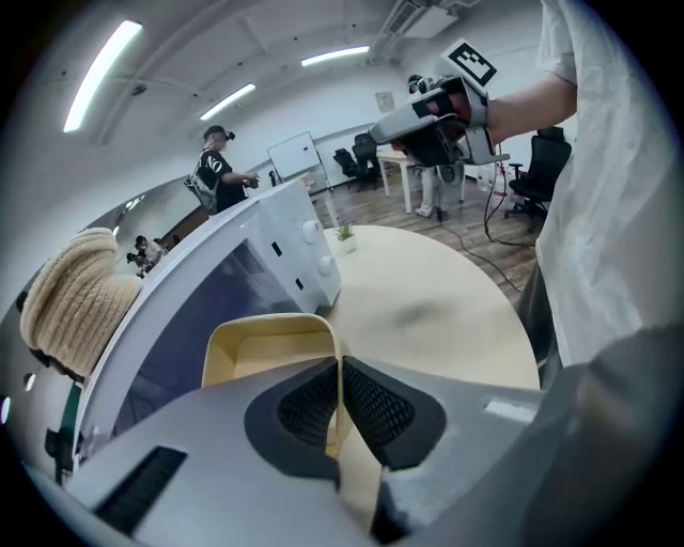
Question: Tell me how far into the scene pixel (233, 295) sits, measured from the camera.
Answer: 12.7 inches.

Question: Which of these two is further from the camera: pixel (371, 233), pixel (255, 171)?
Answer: Pixel (255, 171).

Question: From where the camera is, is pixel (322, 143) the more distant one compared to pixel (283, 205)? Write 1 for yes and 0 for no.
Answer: 1

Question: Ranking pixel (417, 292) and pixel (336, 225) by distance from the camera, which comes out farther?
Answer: Pixel (336, 225).

